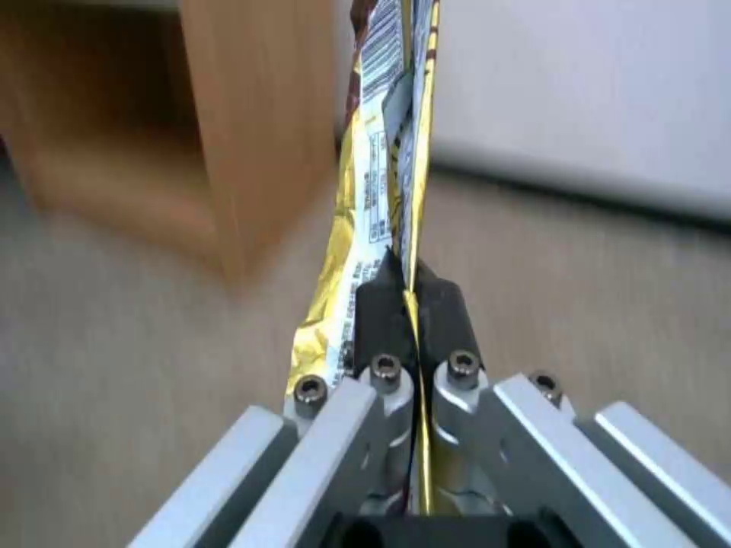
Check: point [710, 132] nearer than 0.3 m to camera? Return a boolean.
False
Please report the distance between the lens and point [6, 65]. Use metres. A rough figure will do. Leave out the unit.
0.52
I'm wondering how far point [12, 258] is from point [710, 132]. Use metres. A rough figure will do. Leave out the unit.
1.06
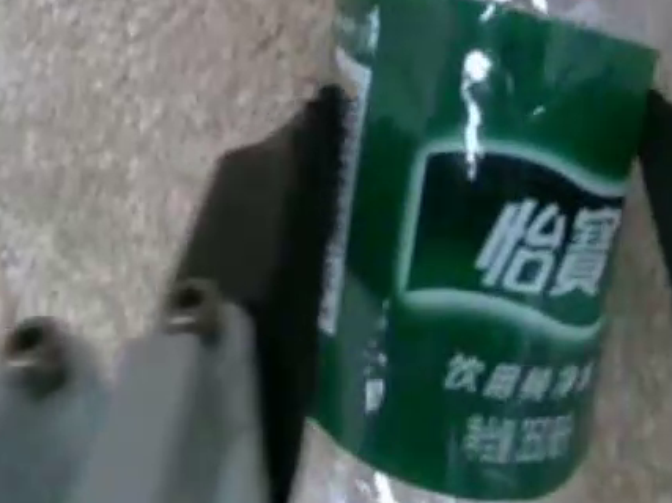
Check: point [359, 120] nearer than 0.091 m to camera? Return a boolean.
False
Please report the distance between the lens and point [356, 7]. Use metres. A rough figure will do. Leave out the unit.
0.12
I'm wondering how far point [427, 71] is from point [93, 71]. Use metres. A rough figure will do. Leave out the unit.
0.11
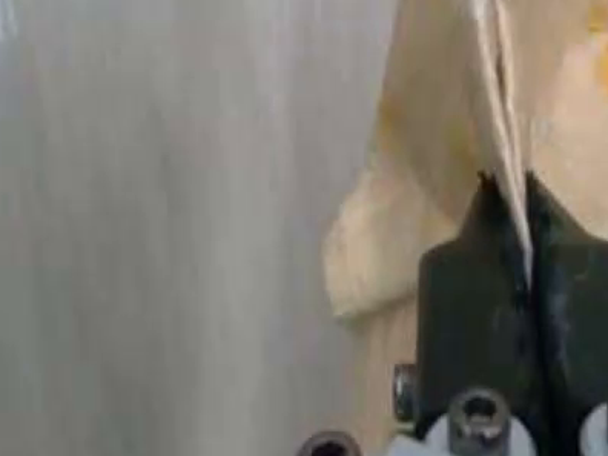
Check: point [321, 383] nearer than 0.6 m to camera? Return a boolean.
True
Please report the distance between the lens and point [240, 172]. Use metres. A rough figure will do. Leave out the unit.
0.30
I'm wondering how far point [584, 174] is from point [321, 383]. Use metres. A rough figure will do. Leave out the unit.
0.14
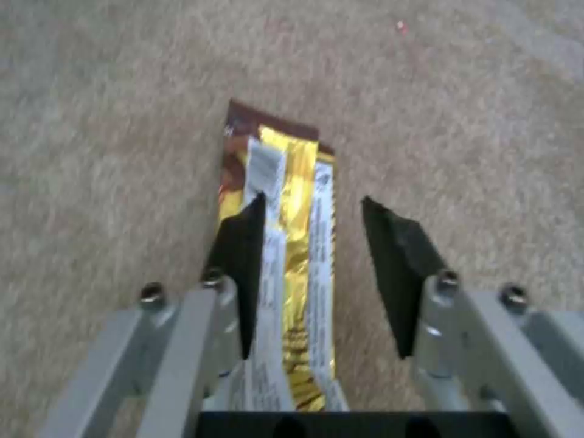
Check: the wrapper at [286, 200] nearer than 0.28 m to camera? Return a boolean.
True
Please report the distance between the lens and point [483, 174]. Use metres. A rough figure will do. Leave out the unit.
0.22
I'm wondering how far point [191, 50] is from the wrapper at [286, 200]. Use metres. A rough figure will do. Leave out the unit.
0.13
